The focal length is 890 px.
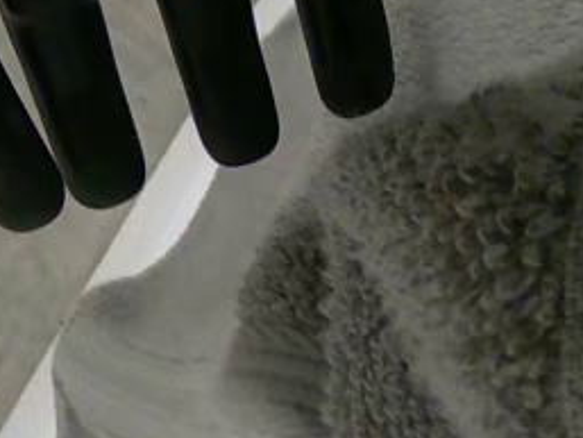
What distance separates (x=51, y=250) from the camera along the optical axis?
680mm

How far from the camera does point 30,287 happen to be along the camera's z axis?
0.674 metres

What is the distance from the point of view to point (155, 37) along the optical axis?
0.715 metres

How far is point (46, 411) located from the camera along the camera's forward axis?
0.540 meters
